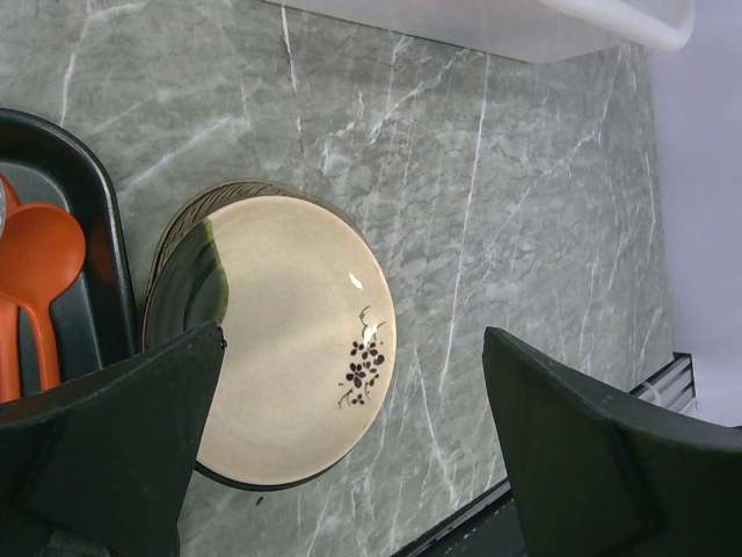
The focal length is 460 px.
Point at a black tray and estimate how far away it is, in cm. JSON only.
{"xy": [48, 163], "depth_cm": 20.0}
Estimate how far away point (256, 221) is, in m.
0.25
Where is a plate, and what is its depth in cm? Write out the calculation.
Position in the image: (271, 266)
Endpoints: (219, 208), (332, 464)
Apparent size = √((332 - 219)² + (464 - 208)²) = 280 px
True size ≈ 15.1 cm
Depth = focal length · true size / apparent size = 460 · 15.1 / 280 = 24.8 cm
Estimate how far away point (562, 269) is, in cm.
48.5
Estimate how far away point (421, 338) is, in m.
0.35
